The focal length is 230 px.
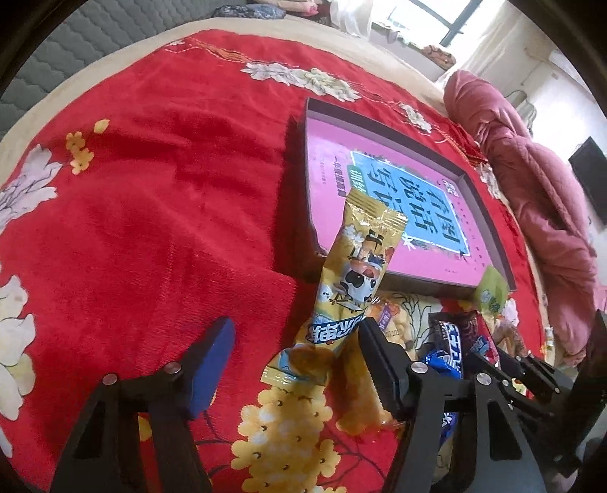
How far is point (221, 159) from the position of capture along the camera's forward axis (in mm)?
176

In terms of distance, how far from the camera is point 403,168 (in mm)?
276

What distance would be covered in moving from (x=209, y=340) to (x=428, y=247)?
218 millimetres

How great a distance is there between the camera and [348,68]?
16.37 inches

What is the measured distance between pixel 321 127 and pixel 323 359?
0.255 meters

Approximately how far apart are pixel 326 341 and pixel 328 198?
126mm

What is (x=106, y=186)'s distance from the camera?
131 mm

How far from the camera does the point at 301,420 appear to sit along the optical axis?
0.108 meters

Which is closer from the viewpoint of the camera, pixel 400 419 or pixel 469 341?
pixel 400 419

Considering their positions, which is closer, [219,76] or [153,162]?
[153,162]

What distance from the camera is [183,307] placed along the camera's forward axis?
4.41 inches

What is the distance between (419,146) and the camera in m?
0.287

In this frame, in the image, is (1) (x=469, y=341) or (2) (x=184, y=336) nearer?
(2) (x=184, y=336)

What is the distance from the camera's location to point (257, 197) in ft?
0.561

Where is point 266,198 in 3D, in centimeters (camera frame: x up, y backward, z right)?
(4.7, -17.4, -2.5)

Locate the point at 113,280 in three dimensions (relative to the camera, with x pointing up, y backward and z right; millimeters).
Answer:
(-12, -103, -107)

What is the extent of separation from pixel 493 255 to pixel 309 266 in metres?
0.301
